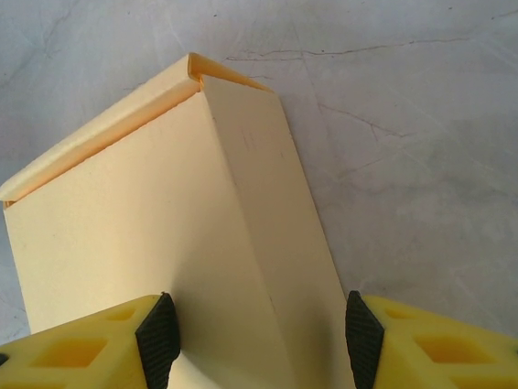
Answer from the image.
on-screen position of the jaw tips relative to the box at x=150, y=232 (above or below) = below
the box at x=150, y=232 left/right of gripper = left
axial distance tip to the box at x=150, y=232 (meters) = 0.009
